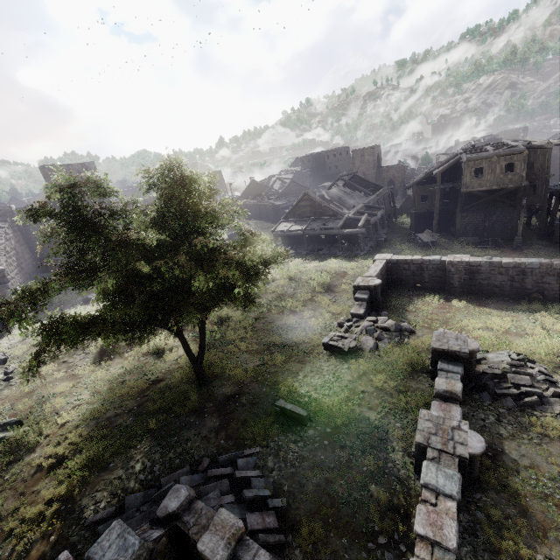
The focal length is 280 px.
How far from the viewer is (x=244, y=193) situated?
5762cm

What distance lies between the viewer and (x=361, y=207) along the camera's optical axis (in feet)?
109

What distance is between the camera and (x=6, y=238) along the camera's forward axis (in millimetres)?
26328

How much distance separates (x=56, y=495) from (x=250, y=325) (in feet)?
37.3

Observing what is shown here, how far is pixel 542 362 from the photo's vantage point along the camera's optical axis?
40.7ft

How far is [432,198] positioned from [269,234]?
2164cm

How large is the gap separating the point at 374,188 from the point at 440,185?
36.8 feet

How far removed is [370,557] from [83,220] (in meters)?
12.4

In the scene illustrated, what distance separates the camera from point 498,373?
1134 centimetres

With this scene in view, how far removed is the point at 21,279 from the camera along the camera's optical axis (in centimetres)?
2609

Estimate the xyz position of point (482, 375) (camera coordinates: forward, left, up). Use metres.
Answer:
(11.66, -8.44, -3.99)

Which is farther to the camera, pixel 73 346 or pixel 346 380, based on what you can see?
pixel 346 380

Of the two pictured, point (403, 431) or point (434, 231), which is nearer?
point (403, 431)

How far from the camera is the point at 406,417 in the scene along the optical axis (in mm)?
10438

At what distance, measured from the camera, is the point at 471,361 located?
37.0 ft

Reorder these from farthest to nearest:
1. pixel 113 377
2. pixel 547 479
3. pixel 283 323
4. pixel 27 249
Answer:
pixel 27 249, pixel 283 323, pixel 113 377, pixel 547 479

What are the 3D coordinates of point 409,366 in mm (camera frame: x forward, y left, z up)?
(12758, -5881, -3927)

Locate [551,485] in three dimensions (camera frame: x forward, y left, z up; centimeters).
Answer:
(757, -735, -555)

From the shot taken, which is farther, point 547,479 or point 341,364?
point 341,364

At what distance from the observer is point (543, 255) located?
24484 millimetres

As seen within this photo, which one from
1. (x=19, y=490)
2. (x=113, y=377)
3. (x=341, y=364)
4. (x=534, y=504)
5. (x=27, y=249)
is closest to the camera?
(x=534, y=504)

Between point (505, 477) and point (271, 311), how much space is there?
45.7 ft

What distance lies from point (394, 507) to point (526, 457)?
4517 millimetres
